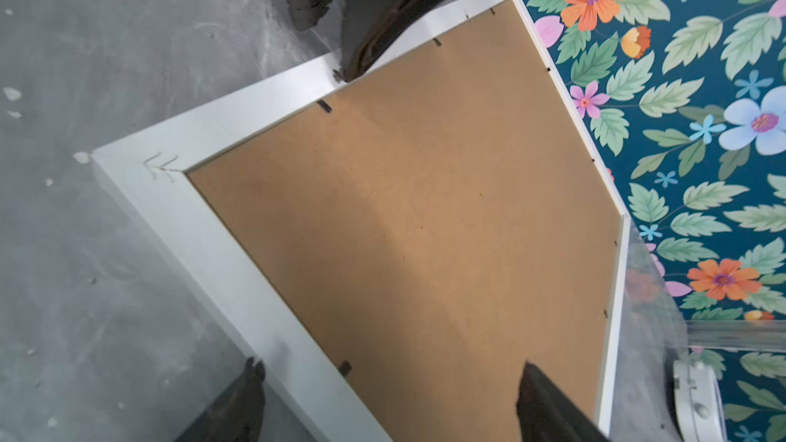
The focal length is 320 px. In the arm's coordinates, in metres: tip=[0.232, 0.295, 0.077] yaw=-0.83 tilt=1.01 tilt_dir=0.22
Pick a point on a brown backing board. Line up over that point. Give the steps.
Brown backing board: pixel (406, 245)
Going straight down, the gripper lands at: (308, 366)
Error right in the image: about 0.055 m
Error up in the image: about 0.056 m
Image right, in the arm's axes = (cos(yaw), sin(yaw)) = (cos(-0.83), sin(-0.83)) = (0.675, -0.738)
Image up, in the arm's axes = (-sin(yaw), cos(yaw)) = (0.738, 0.675)
Move = error right * image right + error up * image up = 0.055 * (0.675, -0.738) + 0.056 * (0.738, 0.675) = (0.078, -0.003) m
Goal = tip + move = (0.232, 0.295) + (0.078, -0.003) = (0.310, 0.292) m
Distance to move = sqrt(0.078^2 + (-0.003)^2) = 0.078 m
Lined up before moving (within 0.02 m)? 0.078 >= 0.02, so no
